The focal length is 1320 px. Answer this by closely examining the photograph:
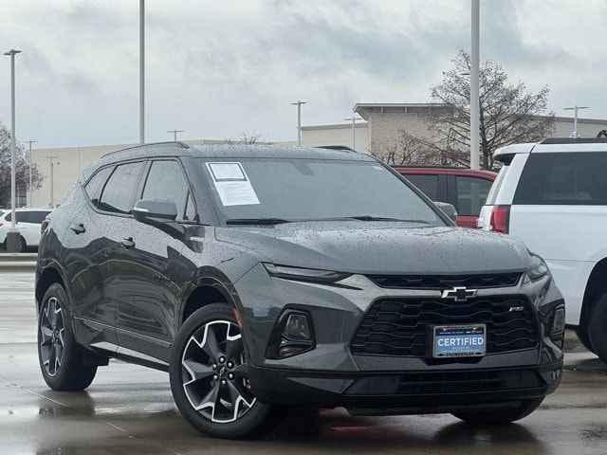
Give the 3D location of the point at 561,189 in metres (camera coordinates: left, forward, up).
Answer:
(-2.19, 11.16, 0.33)

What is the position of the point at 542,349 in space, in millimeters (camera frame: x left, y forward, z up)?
(-1299, 7145, -661)

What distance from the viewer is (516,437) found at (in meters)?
7.56

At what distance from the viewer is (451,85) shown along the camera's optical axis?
166 ft

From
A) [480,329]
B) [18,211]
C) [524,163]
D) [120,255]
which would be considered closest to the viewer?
[480,329]

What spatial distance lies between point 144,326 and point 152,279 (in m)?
0.33

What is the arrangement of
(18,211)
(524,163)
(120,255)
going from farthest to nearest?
1. (18,211)
2. (524,163)
3. (120,255)

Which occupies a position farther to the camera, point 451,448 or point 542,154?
point 542,154

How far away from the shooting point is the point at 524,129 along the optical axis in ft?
165

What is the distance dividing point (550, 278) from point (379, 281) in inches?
50.0

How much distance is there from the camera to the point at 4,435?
294 inches

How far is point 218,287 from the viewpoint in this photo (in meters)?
7.21

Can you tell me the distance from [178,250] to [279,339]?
122 cm

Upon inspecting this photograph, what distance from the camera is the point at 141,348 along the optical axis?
816 cm

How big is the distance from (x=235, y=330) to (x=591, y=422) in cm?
245

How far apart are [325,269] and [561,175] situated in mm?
4941

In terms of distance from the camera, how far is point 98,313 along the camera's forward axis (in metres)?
8.79

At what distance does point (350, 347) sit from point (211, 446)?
100 centimetres

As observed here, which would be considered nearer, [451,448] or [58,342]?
[451,448]

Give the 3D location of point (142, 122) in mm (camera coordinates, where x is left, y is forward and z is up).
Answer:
(4311, 35312, 2810)

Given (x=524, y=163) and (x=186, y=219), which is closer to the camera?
(x=186, y=219)

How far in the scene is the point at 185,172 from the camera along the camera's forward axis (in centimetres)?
818

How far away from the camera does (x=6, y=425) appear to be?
308 inches
